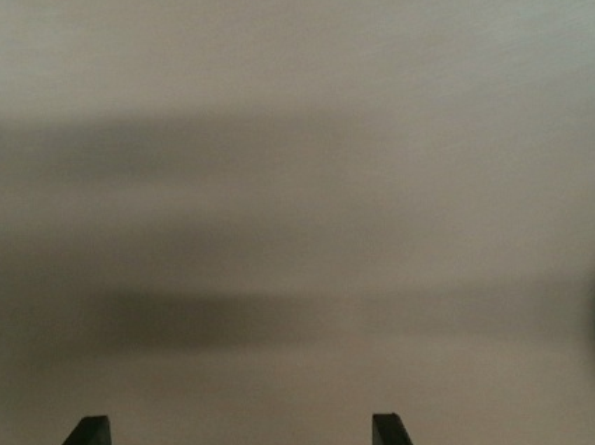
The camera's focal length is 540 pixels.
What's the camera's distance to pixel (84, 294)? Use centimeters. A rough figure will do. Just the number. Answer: 28
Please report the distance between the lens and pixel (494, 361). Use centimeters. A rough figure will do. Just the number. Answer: 28
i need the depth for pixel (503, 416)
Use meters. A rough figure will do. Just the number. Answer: 0.28
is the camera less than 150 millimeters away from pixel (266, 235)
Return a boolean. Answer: False
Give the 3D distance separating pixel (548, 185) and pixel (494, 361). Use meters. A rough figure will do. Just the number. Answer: 0.09
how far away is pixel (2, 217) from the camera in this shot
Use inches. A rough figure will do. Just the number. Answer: 11
